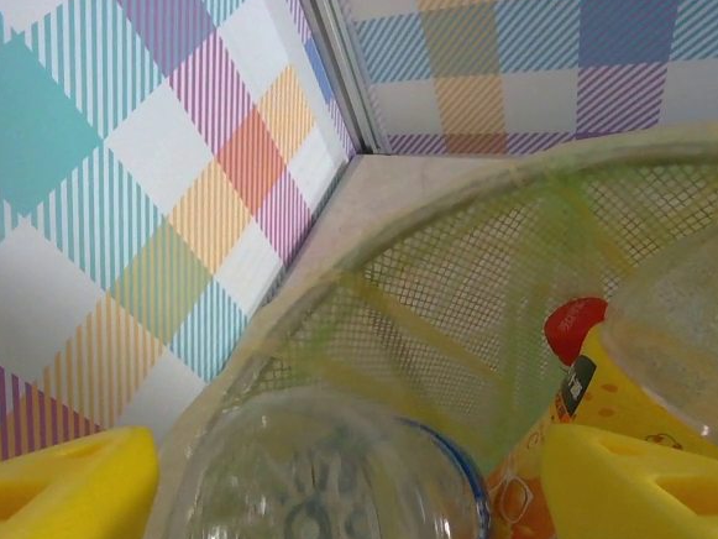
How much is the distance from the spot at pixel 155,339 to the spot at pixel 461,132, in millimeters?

487 millimeters

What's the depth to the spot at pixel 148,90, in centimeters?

41.1 centimeters

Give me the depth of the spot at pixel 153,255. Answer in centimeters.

43.5 centimeters

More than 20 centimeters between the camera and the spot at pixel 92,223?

yes

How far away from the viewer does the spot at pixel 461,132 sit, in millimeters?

688 millimeters

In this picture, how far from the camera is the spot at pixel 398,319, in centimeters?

19.5 centimeters

